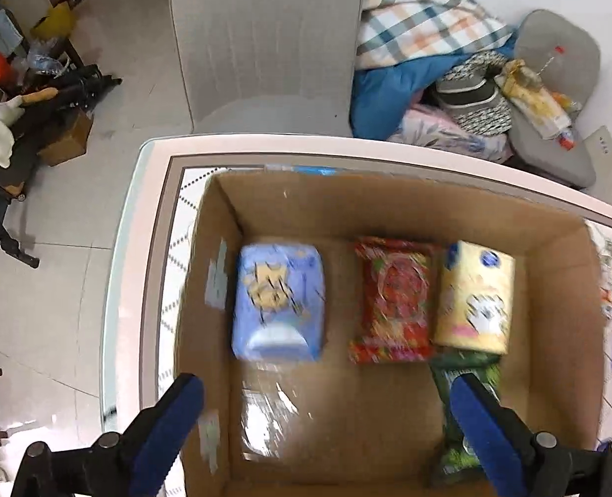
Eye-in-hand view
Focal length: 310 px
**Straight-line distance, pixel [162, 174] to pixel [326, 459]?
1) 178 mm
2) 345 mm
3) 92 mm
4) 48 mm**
2

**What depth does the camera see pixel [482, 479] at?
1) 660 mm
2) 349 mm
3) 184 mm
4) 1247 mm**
3

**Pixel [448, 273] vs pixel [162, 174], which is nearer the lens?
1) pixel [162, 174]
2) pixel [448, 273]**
2

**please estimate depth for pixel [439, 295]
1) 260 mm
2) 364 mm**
1

